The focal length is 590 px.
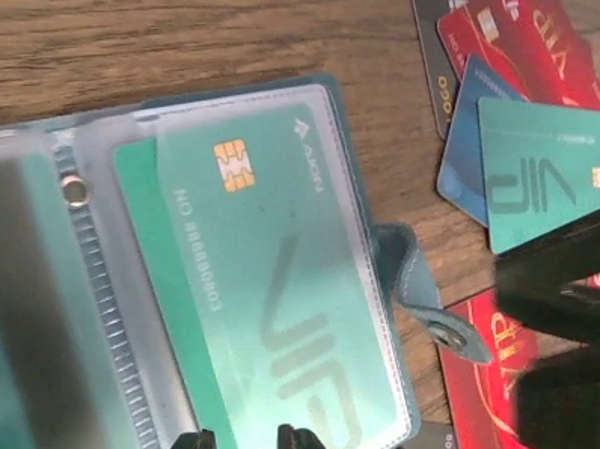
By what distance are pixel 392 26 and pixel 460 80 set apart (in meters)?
0.034

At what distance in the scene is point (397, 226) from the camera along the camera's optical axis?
6.68 inches

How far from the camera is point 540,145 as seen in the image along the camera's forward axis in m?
0.230

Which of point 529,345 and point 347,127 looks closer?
point 347,127

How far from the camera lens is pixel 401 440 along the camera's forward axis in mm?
159

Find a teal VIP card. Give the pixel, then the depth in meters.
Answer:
(276,291), 0.138 meters

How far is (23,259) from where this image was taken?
102 millimetres

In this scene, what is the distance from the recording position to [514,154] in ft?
0.719

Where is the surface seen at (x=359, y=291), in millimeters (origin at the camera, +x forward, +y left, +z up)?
(155, -15, -17)

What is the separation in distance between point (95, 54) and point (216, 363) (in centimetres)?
7.2

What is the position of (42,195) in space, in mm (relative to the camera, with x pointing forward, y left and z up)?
(105, 47, 5)

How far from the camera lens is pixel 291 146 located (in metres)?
0.146

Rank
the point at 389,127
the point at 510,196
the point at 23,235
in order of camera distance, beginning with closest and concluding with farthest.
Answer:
the point at 23,235
the point at 389,127
the point at 510,196

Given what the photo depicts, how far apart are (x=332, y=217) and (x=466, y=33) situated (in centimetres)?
10.0

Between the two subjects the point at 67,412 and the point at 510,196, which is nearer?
the point at 67,412

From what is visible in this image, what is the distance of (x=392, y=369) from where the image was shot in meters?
0.159

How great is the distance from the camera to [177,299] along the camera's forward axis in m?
0.121
